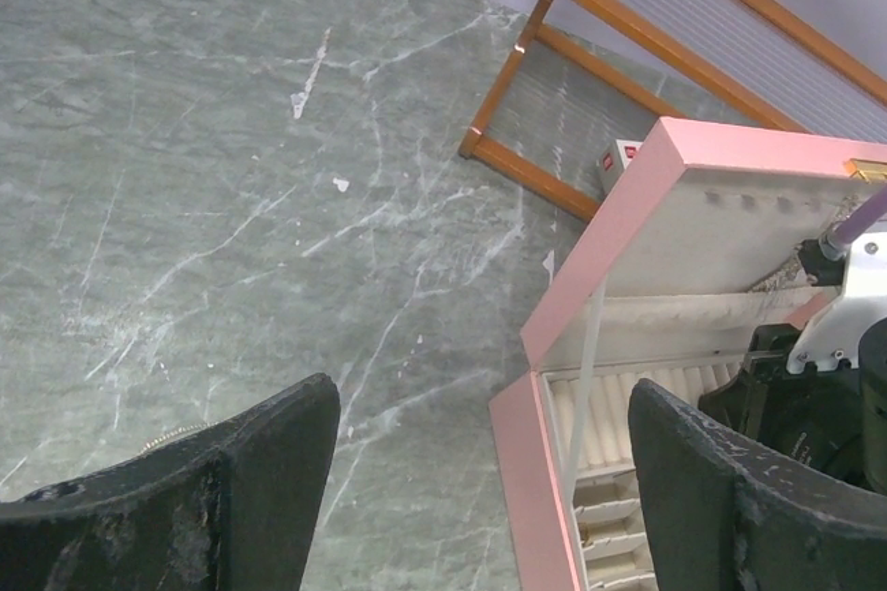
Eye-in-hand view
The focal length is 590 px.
The pink jewellery box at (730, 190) is at a depth of 28.7 cm.
The lateral move that lines the hand up with the pink jewellery box is 11.4 cm right.
